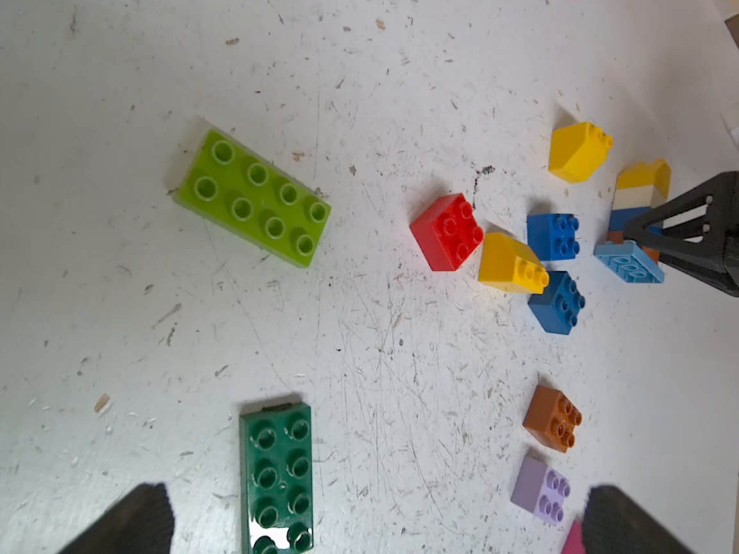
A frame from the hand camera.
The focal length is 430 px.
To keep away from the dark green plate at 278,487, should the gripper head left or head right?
right

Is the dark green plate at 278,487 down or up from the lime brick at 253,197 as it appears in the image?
down

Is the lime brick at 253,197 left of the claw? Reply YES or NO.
YES

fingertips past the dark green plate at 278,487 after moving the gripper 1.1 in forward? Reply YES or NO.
NO

